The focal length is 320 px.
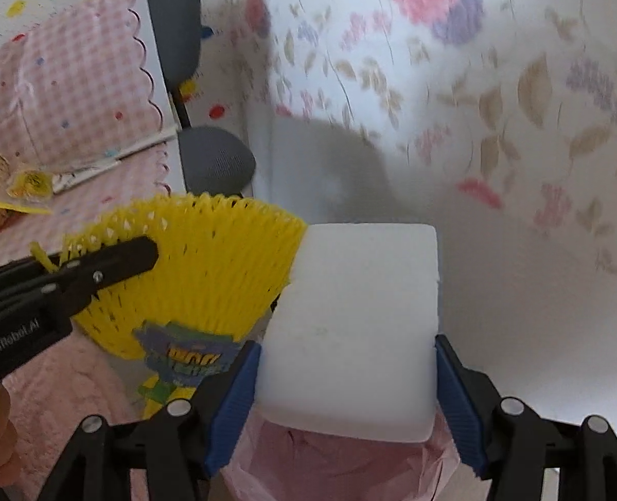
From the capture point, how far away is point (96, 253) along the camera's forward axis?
0.403 feet

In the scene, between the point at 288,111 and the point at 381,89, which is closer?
the point at 381,89

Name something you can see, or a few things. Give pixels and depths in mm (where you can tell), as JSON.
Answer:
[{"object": "pink-lined bin", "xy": [339, 497]}, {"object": "white foam block", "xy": [355, 327], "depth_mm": 112}]

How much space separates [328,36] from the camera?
472mm

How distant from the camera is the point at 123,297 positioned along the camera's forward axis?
15.0 centimetres

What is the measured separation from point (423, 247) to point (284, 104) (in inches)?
25.46

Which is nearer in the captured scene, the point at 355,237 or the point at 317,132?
the point at 355,237

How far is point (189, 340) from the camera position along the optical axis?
18.3cm

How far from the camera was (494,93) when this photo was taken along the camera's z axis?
0.29 meters

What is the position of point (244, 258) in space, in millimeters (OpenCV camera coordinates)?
(-39, 5, 187)

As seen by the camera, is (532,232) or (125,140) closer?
(532,232)

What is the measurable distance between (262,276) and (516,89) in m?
0.33

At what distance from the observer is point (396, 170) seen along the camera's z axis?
1.587 ft

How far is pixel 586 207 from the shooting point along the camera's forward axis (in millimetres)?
244

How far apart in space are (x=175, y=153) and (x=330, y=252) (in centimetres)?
34.6

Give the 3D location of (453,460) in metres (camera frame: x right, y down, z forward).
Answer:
(0.139, 0.208, 0.239)

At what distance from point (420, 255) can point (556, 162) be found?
27.5cm

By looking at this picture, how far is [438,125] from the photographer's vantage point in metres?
0.38
